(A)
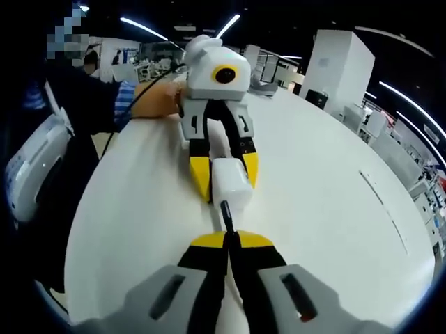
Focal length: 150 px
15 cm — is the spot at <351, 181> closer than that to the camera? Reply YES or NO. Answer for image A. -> NO
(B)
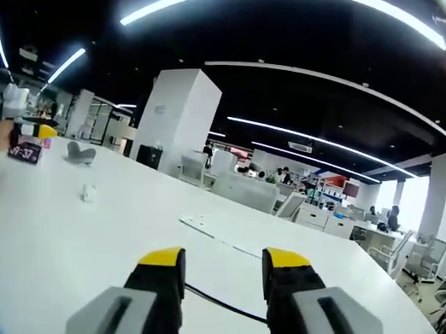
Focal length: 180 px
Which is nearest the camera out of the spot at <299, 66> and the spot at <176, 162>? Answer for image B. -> the spot at <299, 66>
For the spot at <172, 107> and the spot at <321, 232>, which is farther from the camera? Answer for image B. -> the spot at <172, 107>
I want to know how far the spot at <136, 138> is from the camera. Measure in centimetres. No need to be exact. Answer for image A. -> 22 cm
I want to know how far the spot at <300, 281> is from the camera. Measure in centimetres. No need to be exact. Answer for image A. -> 4 cm
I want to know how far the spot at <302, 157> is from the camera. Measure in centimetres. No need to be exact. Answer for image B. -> 485 cm
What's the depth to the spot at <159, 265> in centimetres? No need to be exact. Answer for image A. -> 9 cm
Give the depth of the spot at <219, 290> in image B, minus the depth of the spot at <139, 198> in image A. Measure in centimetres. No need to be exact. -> 10 cm
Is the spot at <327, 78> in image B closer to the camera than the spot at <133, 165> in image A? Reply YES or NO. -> NO
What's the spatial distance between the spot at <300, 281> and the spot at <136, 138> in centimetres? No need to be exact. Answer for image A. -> 29 cm
